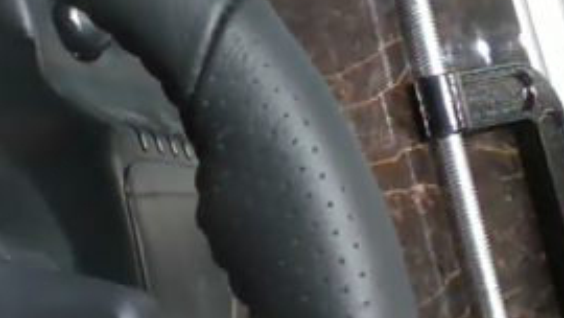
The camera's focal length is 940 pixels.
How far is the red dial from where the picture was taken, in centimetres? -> Not found.
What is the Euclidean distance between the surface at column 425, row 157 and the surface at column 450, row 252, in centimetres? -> Around 6.0 cm.
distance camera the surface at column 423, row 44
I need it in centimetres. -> Around 60.5 cm.
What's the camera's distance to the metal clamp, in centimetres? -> Around 60.6 cm.
